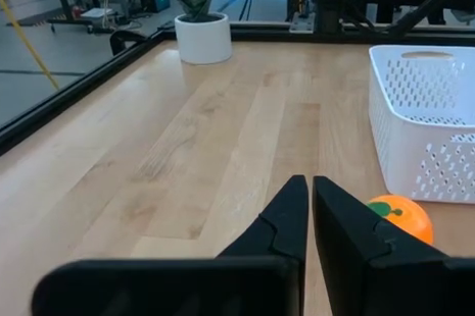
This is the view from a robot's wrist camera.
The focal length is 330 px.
Q: If the gripper were to line up with the orange located at (399, 210), would it shift left or right?
A: Right.
Q: How far in the gripper's pointing direction does the orange located at (399, 210) lie beyond the fingertips?
A: ~10.1 centimetres.
